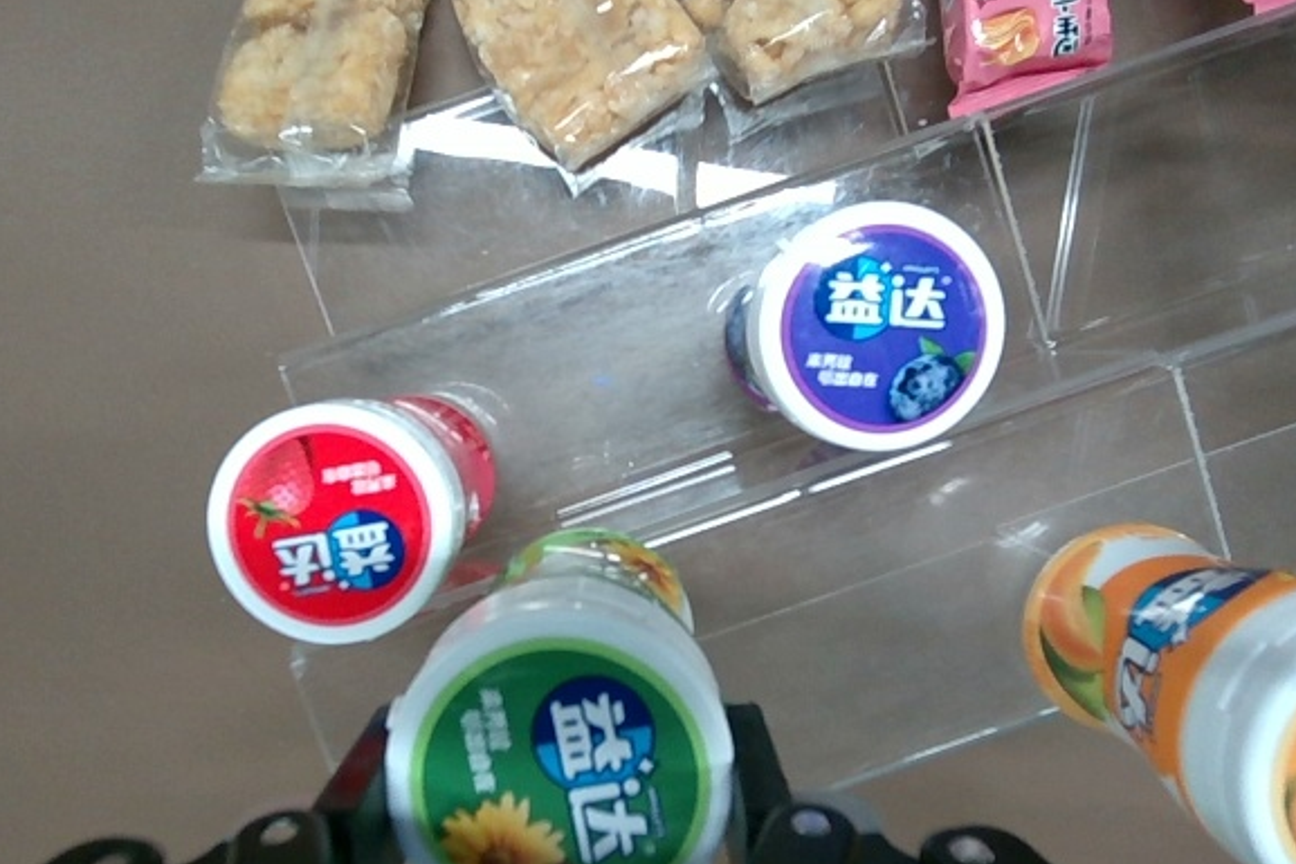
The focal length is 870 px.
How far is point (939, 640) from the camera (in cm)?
22.8
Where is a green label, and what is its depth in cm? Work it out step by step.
Location: (562, 782)
Opposite edges: (418, 759), (707, 805)
Size in the image = √((707 − 418)² + (805 − 759)²) = 293 px
Physical size ≈ 4.3 cm
Depth = focal length × physical size ÷ size in the image = 870 × 4.3 ÷ 293 = 12.8 cm
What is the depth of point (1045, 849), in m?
0.37
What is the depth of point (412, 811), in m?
0.13
